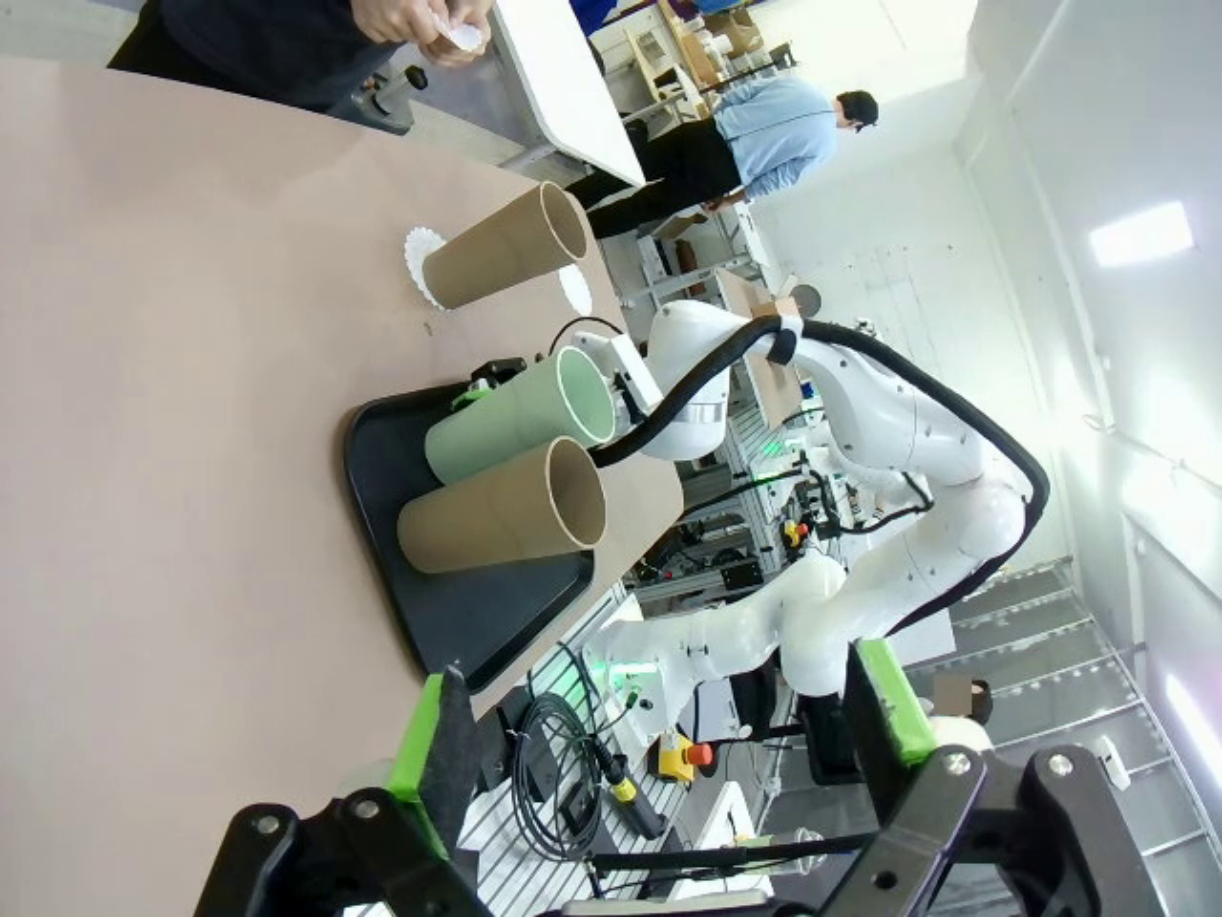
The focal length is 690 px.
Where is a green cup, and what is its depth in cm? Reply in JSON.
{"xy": [554, 400], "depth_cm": 55.9}
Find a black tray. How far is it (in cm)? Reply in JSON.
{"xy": [472, 619], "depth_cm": 61.4}
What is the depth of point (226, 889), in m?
0.073
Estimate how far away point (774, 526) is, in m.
2.645
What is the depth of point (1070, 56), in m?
2.717
